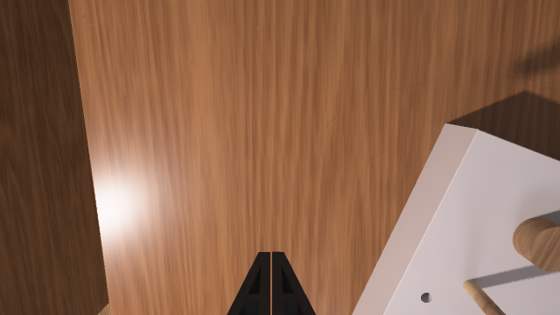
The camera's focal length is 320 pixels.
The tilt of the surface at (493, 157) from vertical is 90°.
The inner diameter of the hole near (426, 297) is 0.8 cm.
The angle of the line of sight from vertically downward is 11°.
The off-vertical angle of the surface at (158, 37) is 90°.
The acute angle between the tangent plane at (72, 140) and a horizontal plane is 90°.
